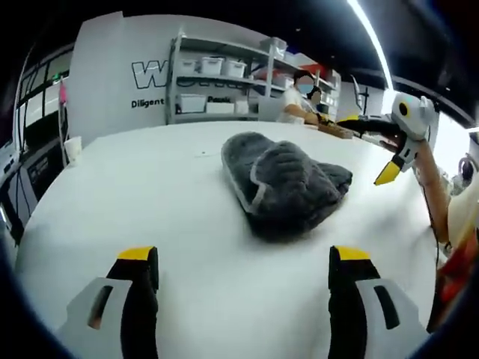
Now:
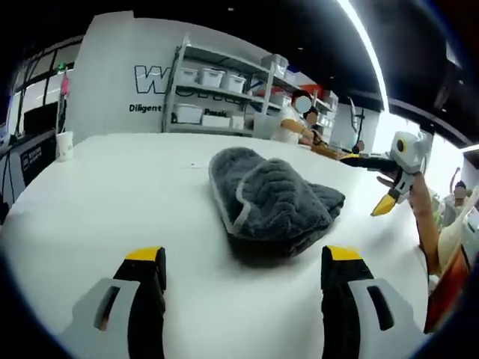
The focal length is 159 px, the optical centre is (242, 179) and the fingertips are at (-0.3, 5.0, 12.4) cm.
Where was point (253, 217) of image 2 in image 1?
[269, 196]
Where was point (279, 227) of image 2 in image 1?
[292, 204]
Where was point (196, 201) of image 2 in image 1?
[211, 188]
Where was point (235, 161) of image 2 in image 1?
[246, 146]
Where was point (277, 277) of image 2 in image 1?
[291, 251]
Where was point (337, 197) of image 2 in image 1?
[345, 175]
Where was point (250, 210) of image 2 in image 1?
[265, 190]
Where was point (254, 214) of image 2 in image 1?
[269, 193]
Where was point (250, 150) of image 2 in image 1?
[258, 134]
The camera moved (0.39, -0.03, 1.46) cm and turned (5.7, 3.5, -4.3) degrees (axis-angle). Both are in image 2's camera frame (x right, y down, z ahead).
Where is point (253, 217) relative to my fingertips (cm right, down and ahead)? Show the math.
Match in image 1: (269, 196)
Lens distortion: small
Without the rotation = (269, 196) rotated by (-5.7, -3.5, 4.3) degrees = (258, 214)
Parallax in x = 258 − 253 = 5 px, too small to triangulate
Estimated depth ≈ 15.5 cm
Right of the camera = (x − centre x) × depth ÷ focal length = (253 − 242) × 15.5 ÷ 159 = 1.1 cm
Down from the camera = (y − centre y) × depth ÷ focal length = (217 − 179) × 15.5 ÷ 159 = 3.7 cm
From the fingertips = (right, down, depth) − fingertips = (1.1, 3.7, 15.5) − (-0.3, 5.0, 12.4) = (1.4, -1.3, 3.1) cm
Between the fingers? no
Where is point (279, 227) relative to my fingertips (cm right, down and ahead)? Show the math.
Match in image 1: (292, 204)
Lens distortion: small
Without the rotation = (292, 204) rotated by (-5.7, -3.5, 4.3) degrees = (280, 223)
Parallax in y = 223 − 227 = -4 px, too small to triangulate
Estimated depth ≈ 14.4 cm
Right of the camera ≈ 3.5 cm
Down from the camera ≈ 4.6 cm
From the fingertips = (right, down, depth) − fingertips = (3.5, 4.6, 14.4) − (-0.3, 5.0, 12.4) = (3.8, -0.4, 2.0) cm
Between the fingers? no
